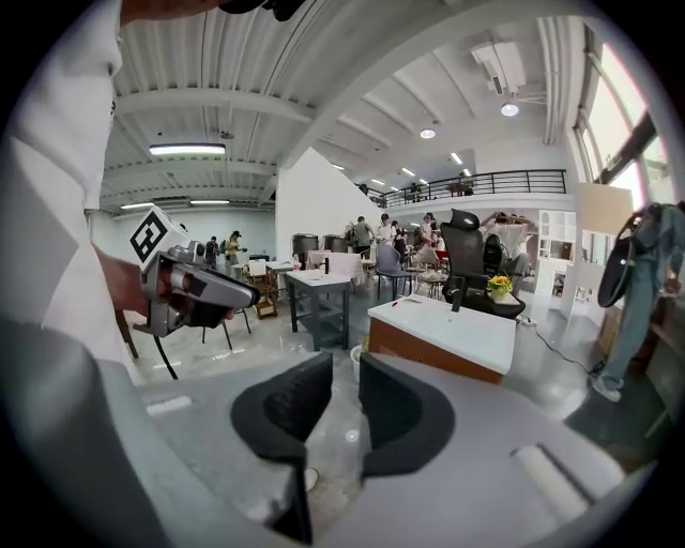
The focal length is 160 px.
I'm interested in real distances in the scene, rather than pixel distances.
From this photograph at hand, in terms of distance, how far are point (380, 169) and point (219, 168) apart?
261.61 inches

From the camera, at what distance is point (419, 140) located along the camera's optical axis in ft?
17.290

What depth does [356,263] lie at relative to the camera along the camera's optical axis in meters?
2.569

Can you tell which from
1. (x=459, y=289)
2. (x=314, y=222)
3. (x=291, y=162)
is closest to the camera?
(x=459, y=289)

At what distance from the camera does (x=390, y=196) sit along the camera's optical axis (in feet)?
24.764

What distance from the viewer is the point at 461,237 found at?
1214mm

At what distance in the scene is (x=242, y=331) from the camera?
190.8cm

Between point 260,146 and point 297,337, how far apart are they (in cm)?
326.4

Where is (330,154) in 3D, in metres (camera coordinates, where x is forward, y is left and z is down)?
(6.080, 0.592, -5.192)

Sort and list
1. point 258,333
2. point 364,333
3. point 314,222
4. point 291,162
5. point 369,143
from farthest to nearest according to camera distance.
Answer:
point 369,143, point 314,222, point 291,162, point 258,333, point 364,333

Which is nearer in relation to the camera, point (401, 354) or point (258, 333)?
point (401, 354)

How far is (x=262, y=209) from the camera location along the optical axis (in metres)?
5.199

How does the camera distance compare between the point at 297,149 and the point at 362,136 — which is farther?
the point at 362,136

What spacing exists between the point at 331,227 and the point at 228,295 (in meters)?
4.365

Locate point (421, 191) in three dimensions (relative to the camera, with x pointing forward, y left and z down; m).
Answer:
(6.527, -3.544, -3.808)

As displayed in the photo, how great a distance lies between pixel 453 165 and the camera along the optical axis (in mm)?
5512

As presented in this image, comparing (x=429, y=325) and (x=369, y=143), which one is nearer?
(x=429, y=325)

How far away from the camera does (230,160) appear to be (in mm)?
2529

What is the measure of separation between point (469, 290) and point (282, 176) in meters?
3.528

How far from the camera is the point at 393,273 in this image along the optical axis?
7.176 ft

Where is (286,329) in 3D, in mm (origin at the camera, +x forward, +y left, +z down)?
(2069, 783, 751)

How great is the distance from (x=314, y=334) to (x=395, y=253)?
173.5cm

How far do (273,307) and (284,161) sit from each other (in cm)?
267.1
